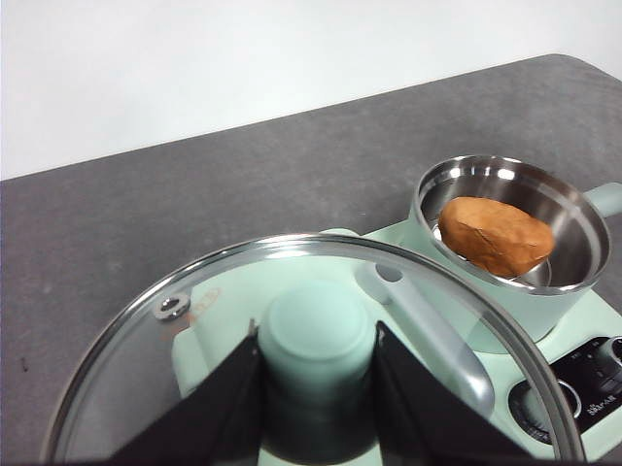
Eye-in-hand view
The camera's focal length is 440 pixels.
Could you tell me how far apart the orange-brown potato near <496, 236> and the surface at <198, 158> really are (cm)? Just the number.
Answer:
41.9
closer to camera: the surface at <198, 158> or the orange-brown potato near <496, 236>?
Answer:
orange-brown potato near <496, 236>
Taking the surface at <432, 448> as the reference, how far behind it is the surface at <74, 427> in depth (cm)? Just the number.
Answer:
6.9
